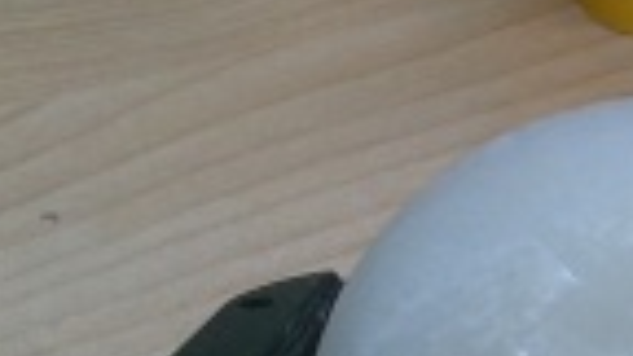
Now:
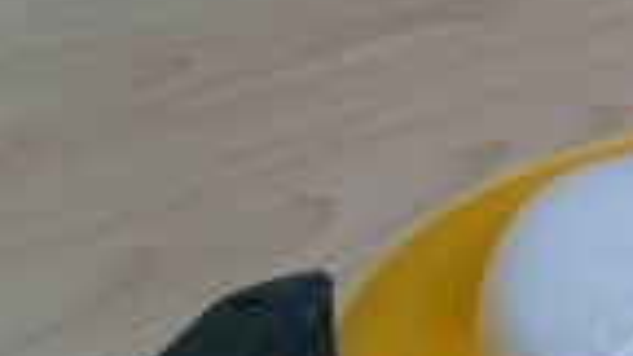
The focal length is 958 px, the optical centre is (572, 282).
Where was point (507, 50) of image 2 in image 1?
out of view
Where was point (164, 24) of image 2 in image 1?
out of view
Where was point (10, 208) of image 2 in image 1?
out of view
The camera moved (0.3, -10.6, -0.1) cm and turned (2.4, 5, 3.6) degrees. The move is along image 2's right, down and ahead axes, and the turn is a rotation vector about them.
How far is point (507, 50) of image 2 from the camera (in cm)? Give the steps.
In image 1: out of view, so can't triangulate
Depth ≈ 27.9 cm
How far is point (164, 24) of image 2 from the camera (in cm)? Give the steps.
In image 1: out of view, so can't triangulate
Depth ≈ 27.0 cm
